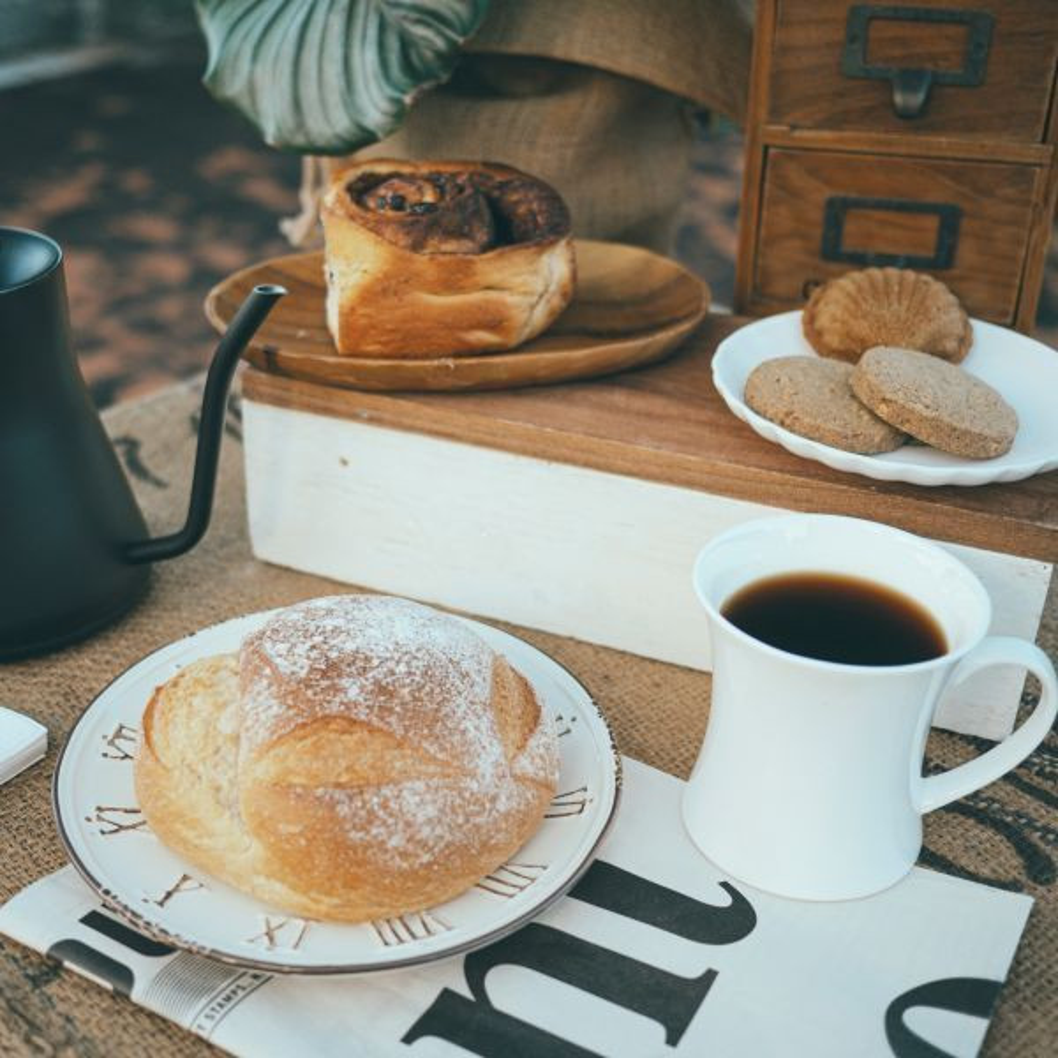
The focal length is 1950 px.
the powdered sugar bread roll at pixel 348,759 or the cinnamon roll at pixel 443,258 nearer to camera
Return JSON. -> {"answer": "powdered sugar bread roll"}
What's the actual width across the white ceramic mug? Report lengths in cm. A rough figure will do. Return JSON. -> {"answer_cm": 13}
Roughly how long would you say the white plate with roman numerals at pixel 275,931 is? Report lengths in cm. A rough figure will do. Return JSON. -> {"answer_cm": 18}
Which one is farther, camera-wise: the white wooden crate or the white ceramic mug? Return JSON. -> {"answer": "white wooden crate"}
In the real world, how wide is the powdered sugar bread roll at pixel 348,759? Report lengths in cm. A rough figure will do. Return JSON. -> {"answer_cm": 14}
How wide does the hand have to open to take the cinnamon roll at pixel 443,258? Report lengths in cm. A rough figure will do. Return JSON. -> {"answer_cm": 10}
